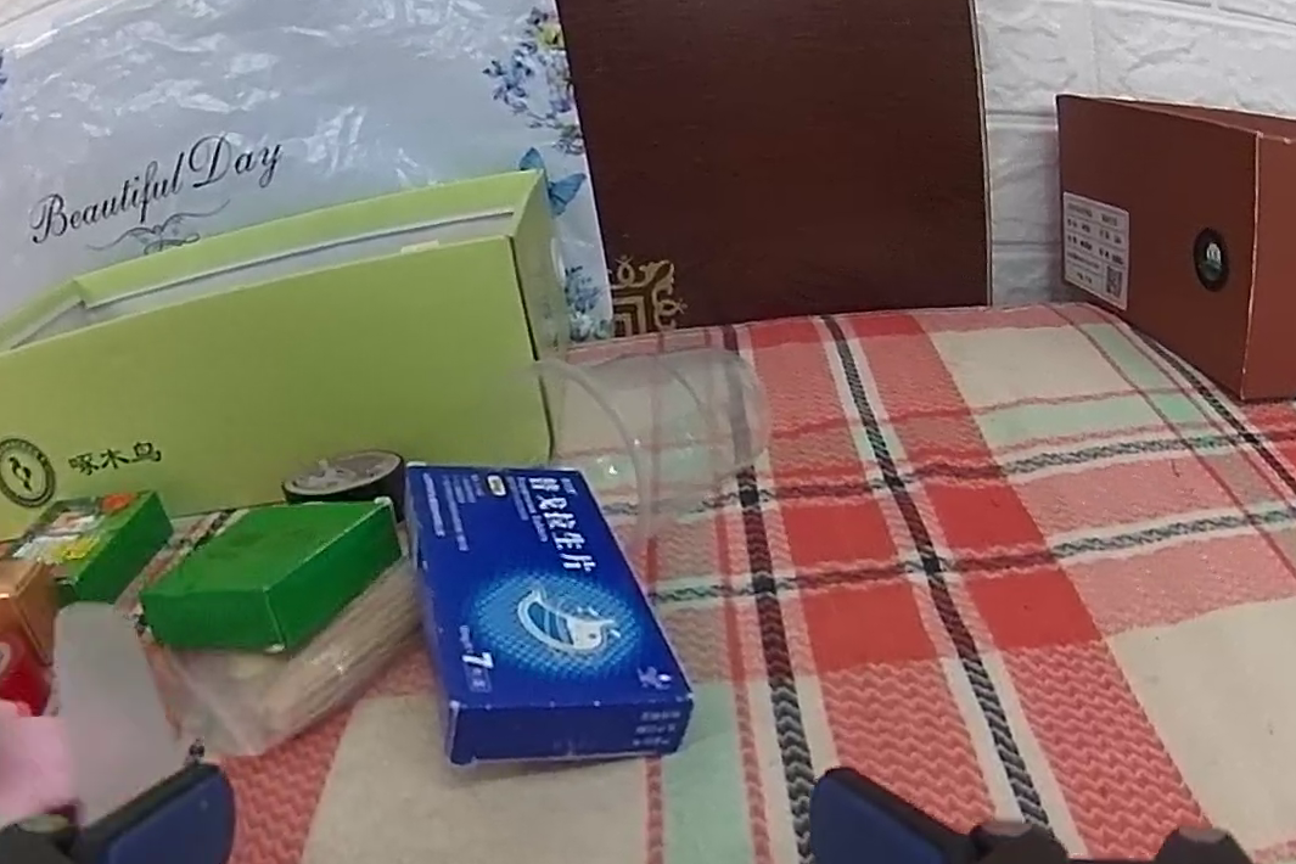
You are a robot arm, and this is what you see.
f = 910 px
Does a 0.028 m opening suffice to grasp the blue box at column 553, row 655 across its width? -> no
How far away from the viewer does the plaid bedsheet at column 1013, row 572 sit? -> approximately 0.236 m
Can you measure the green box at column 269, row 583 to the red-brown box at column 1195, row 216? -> approximately 0.380 m
